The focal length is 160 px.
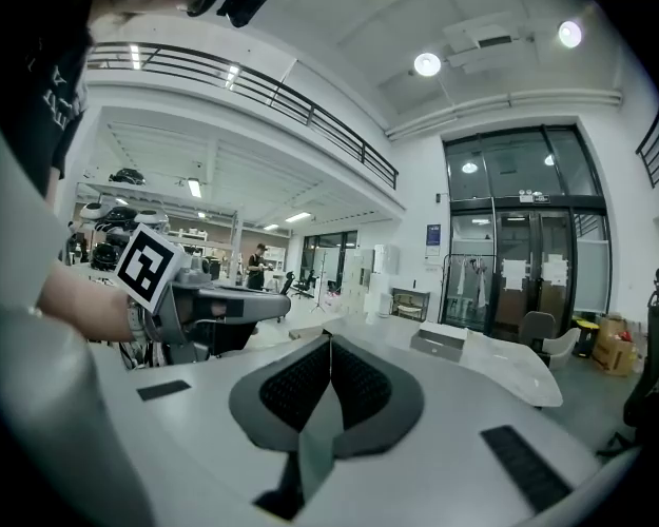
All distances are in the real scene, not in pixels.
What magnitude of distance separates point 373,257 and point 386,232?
2.586ft

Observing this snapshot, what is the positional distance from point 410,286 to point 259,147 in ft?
11.888

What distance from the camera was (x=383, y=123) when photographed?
127.65 inches

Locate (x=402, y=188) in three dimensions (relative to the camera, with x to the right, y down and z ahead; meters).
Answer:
(1.811, -1.879, 3.531)

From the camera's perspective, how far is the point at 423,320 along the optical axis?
9.354 ft

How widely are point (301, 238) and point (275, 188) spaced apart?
9.255ft

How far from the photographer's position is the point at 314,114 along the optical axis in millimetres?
2035

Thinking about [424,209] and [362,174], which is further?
[424,209]

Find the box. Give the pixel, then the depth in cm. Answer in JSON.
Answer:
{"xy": [441, 339], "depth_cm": 65.3}

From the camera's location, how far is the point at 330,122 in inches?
93.00

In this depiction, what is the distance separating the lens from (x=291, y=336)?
2.551 metres

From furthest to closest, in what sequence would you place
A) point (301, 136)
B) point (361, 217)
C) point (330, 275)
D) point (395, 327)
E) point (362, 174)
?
point (330, 275)
point (361, 217)
point (362, 174)
point (301, 136)
point (395, 327)

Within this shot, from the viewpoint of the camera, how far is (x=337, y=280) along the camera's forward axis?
5.300 metres

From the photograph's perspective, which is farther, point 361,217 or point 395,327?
point 361,217

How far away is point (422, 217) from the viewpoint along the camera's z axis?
313.0cm

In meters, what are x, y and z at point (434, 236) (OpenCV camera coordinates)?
(2.173, -0.548, 2.897)

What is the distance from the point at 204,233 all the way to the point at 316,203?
438.3 cm

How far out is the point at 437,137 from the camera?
2.773 m
